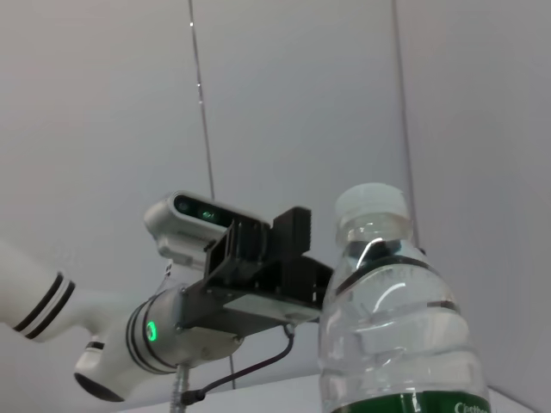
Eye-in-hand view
Operator: Tell me the distance between the camera and point <267, 79>.
Robot: ~830 mm
Operator: Tell me the distance between the camera and point <195, 357>.
Robot: ~368 mm
Operator: Tell me the distance between the camera and point <450, 70>.
Robot: ~746 mm
Operator: Tell me the distance between the camera and point <242, 40>.
Robot: ~818 mm
